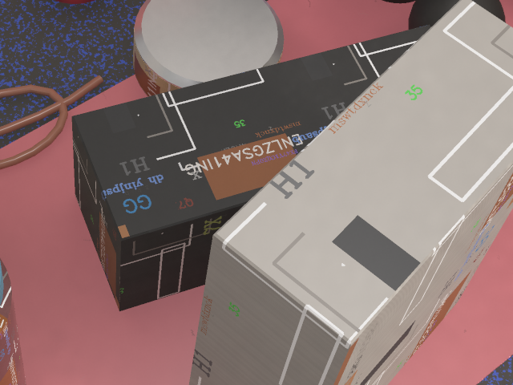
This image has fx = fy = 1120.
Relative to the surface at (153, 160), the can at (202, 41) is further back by 9.3 cm.
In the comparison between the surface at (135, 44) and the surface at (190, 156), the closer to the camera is the surface at (190, 156).
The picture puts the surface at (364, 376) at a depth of 45.0 cm.
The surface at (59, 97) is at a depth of 62.8 cm.
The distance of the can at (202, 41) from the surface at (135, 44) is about 3.8 cm.
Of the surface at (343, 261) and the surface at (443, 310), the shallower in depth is the surface at (343, 261).
